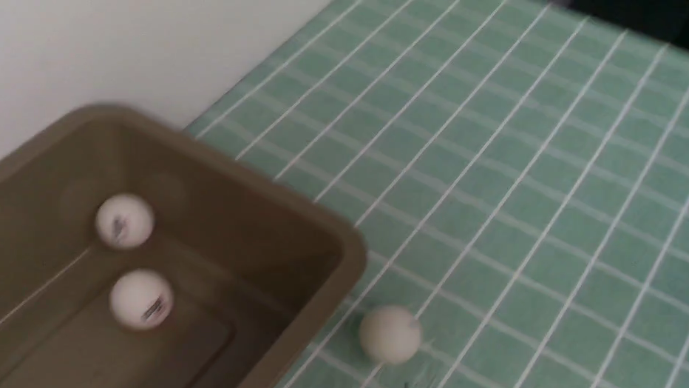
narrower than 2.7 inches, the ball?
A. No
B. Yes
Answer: B. Yes
